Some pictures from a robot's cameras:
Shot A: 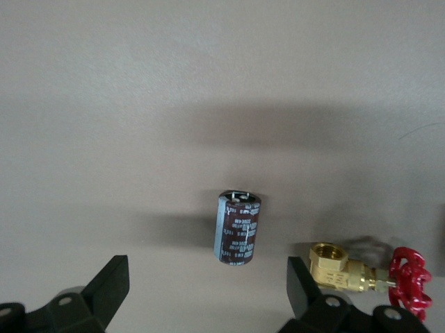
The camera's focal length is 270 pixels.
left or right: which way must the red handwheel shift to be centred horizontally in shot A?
left

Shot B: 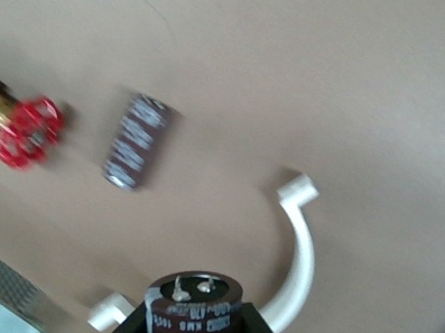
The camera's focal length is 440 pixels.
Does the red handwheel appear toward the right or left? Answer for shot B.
left

